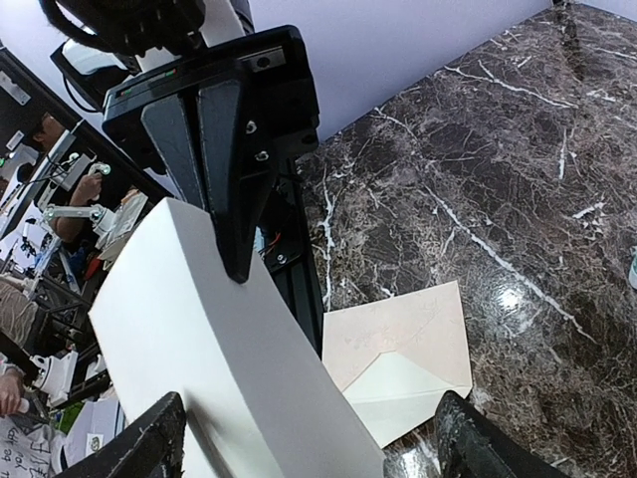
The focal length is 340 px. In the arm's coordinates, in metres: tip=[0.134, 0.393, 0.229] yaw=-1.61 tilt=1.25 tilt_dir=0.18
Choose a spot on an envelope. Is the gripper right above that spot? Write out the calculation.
Envelope: at (396, 351)
Where the gripper would land: (455, 450)
Error right in the image ≈ -0.042 m
Error up in the image ≈ 0.109 m
Image right, in the arm's axes = (cos(yaw), sin(yaw)) = (cos(-1.61), sin(-1.61)) = (-0.039, -0.999)
Image up, in the arm's axes = (-sin(yaw), cos(yaw)) = (0.999, -0.039)
Move = error right · image right + error up · image up = -0.042 · (-0.039, -0.999) + 0.109 · (0.999, -0.039) = (0.111, 0.038) m
Goal = tip + move = (0.134, 0.393) + (0.111, 0.038) = (0.245, 0.431) m
Length of the move = √(0.111² + 0.038²) = 0.117 m
Lined up (within 0.02 m)? 0.117 ≥ 0.02, so no
